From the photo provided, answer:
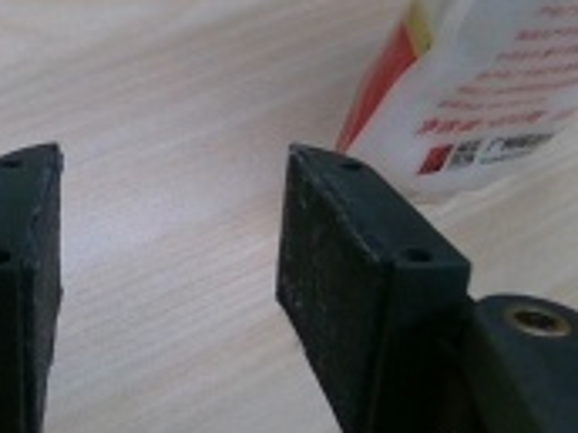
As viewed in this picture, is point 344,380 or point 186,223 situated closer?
point 344,380

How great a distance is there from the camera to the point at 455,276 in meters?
0.083

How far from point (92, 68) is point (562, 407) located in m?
0.162

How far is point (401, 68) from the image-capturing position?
0.160 metres

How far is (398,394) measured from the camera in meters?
0.087

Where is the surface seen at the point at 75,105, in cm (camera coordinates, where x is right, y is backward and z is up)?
(-5.7, -18.9, 3.0)

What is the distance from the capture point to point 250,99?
0.216 meters

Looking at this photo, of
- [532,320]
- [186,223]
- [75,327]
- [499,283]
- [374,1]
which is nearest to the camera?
[532,320]

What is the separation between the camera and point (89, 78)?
196 millimetres

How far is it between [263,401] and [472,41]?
8.5 centimetres

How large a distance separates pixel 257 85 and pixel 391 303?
148mm

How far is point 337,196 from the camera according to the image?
9.6 centimetres

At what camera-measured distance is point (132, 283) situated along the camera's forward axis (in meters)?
0.166

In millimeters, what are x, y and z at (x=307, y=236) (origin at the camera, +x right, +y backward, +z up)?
(2, -104, -3)

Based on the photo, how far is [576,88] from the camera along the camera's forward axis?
0.617 feet

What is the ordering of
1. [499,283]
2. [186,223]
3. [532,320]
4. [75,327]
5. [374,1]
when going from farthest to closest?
[374,1], [499,283], [186,223], [75,327], [532,320]

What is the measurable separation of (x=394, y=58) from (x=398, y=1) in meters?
0.122

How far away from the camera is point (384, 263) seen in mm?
82

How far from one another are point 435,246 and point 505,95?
0.099 meters

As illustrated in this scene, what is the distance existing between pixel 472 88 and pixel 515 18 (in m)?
0.021

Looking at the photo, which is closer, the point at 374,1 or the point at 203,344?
the point at 203,344

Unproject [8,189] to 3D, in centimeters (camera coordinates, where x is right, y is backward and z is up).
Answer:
(-3.7, -9.2, 0.4)

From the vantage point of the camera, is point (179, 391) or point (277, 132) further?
point (277, 132)
